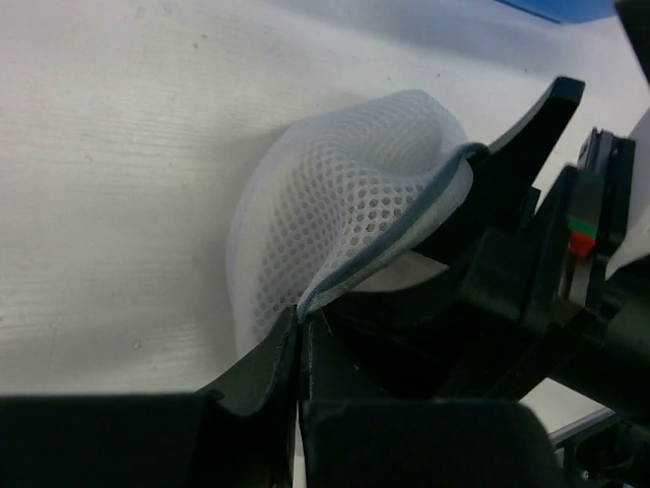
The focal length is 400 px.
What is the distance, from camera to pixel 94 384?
17.6cm

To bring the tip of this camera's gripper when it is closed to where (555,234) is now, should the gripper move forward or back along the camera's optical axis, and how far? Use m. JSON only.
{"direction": "back", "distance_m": 0.035}

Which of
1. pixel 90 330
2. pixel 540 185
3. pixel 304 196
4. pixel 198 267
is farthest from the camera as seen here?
pixel 540 185

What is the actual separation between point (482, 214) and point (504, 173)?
2.1 cm

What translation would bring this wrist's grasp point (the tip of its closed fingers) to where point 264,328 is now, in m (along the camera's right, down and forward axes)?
(-0.019, 0.008, 0.010)

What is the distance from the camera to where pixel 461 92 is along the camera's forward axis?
28.2 cm

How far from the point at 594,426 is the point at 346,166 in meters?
0.459

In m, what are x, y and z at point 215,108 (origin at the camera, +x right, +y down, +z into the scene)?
(-0.057, -0.068, 0.193)

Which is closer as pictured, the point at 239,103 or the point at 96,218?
the point at 96,218

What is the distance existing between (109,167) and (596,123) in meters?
0.426

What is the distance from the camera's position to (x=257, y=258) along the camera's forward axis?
0.159 meters

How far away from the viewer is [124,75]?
0.172m

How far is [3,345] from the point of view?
0.517ft

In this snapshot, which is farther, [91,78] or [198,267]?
[198,267]

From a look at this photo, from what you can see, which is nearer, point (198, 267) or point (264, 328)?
point (264, 328)

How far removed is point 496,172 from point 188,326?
0.529 feet

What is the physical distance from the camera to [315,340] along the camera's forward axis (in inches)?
4.21

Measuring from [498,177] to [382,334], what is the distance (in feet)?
0.295

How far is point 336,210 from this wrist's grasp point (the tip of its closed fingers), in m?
0.039

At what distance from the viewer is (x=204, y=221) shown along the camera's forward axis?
19.5cm

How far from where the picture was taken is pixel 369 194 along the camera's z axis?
0.457 ft

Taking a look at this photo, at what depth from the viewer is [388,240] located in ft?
0.436

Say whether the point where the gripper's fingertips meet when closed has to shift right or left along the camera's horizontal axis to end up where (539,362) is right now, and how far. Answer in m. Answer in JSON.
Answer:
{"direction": "right", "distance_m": 0.070}

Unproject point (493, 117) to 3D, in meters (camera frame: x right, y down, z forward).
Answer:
(0.124, -0.100, 0.302)

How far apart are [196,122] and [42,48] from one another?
63 millimetres

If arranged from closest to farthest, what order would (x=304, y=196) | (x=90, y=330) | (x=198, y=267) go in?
(x=304, y=196) → (x=90, y=330) → (x=198, y=267)

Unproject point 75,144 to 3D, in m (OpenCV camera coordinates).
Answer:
(-0.107, -0.043, 0.164)
